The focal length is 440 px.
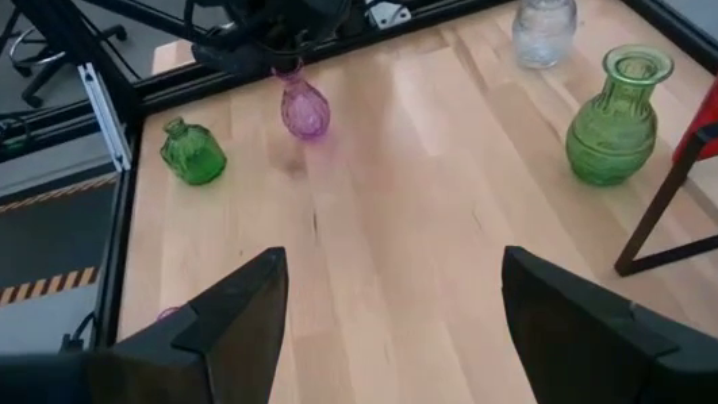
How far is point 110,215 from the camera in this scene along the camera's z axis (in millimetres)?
576

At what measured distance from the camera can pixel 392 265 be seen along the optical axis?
17.59 inches

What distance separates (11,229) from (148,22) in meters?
1.888

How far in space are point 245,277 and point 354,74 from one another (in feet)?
1.904

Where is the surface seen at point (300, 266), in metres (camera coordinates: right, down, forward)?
(-0.062, 0.069, 0.467)

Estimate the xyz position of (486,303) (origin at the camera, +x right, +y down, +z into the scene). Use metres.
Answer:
(0.116, 0.093, 0.405)

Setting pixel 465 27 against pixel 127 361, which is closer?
pixel 127 361

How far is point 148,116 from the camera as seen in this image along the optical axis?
0.682m

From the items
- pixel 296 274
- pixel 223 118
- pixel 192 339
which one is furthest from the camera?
pixel 223 118

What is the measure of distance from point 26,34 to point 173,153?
3195 millimetres

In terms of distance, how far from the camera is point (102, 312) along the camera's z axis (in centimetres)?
47.6

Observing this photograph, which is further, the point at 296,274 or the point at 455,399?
the point at 296,274

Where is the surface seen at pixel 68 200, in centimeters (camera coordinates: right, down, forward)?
(-131.8, -0.6, 194.9)

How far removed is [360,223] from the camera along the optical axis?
1.584ft

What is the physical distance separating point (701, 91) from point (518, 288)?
0.547m

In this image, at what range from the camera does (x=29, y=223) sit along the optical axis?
1.911 metres

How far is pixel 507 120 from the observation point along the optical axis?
524mm

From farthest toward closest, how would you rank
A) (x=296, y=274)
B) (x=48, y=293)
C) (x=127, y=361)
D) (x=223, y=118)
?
(x=48, y=293)
(x=223, y=118)
(x=296, y=274)
(x=127, y=361)

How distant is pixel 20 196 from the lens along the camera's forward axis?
80.04 inches

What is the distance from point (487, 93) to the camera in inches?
21.94

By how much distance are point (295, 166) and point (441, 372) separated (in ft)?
0.979

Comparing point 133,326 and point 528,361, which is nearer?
point 528,361

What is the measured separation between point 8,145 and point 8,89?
253.4cm
